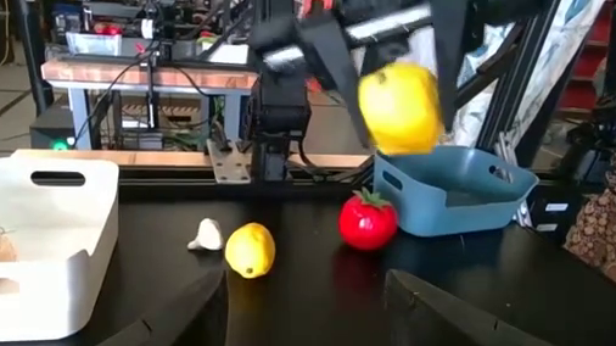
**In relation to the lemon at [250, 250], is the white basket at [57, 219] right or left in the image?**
left

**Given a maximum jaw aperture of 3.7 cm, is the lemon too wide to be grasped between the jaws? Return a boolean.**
true

